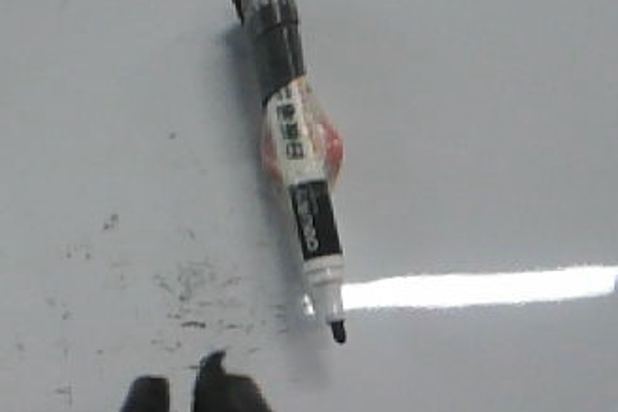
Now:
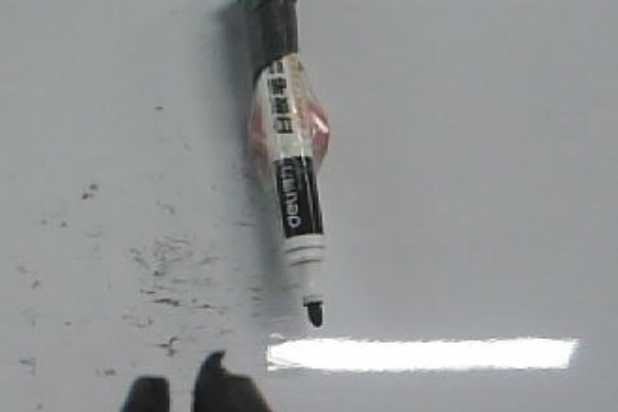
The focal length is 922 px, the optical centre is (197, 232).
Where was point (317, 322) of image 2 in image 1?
[341, 339]
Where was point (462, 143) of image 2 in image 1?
[473, 150]
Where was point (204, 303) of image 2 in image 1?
[230, 324]
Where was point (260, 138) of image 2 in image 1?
[274, 161]
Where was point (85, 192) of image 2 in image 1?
[106, 223]
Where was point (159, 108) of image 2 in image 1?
[172, 135]
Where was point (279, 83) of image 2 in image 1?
[288, 109]
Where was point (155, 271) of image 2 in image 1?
[180, 296]
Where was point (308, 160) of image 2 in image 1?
[321, 184]
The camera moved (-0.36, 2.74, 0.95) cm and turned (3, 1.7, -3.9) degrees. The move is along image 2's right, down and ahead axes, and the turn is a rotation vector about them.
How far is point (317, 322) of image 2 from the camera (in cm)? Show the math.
In image 1: (341, 339)
Lens distortion: small
Corrected for the turn = (341, 339) rotated by (-3, -1.7, 3.9) degrees = (305, 396)
Shift in y = 396 - 322 = 74 px
Pixels from centre = 396 - 232 = 164 px
Depth = (focal length × move down - pixels from centre × move ahead) / shift = (922 × 2.74 - 164 × 0.95) / 74 = (2526.28 - 155.8) / 74 = 2370.48 / 74 = 32.0 cm
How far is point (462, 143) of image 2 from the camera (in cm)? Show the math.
In image 1: (473, 150)
Lens distortion: small
Corrected for the turn = (473, 150) rotated by (-3, -1.7, 3.9) degrees = (446, 217)
Shift in y = 217 - 143 = 74 px
Pixels from centre = 217 - 232 = -15 px
Depth = (focal length × move down - pixels from centre × move ahead) / shift = (922 × 2.74 - (-15) × 0.95) / 74 = (2526.28 - (-14.25)) / 74 = 2540.53 / 74 = 34.3 cm
